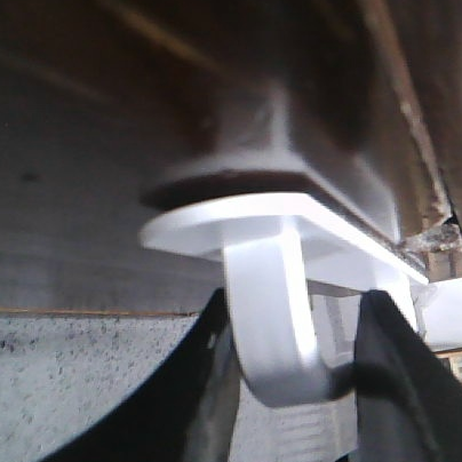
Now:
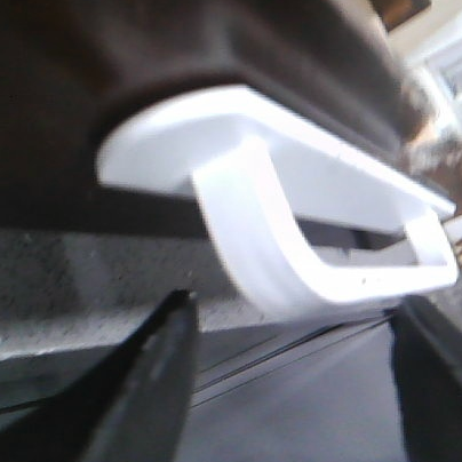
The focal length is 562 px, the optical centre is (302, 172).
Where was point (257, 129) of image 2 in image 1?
moved
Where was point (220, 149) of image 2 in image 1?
moved
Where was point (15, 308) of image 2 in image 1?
out of view
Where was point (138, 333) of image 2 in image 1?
on the gripper
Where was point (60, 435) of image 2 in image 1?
on the gripper
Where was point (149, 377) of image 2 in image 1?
on the gripper
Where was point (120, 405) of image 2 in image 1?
on the gripper
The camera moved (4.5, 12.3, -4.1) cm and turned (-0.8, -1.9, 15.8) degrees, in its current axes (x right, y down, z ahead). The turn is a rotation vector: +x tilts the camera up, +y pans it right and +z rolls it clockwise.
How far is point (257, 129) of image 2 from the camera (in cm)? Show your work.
In image 1: it moved, so can't triangulate
Depth ≈ 9.8 cm
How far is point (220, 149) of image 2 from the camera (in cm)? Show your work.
In image 1: it moved, so can't triangulate
Depth ≈ 9.9 cm
